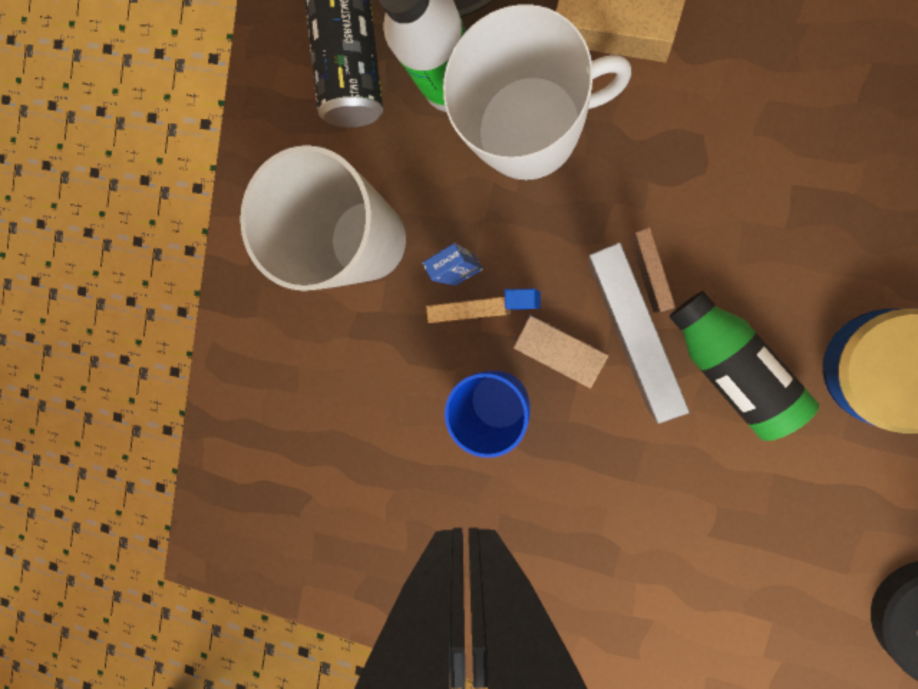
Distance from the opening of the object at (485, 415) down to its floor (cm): 6.6
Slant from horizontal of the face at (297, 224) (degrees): 83
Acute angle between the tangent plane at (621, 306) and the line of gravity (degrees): 89
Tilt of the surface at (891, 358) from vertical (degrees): 90
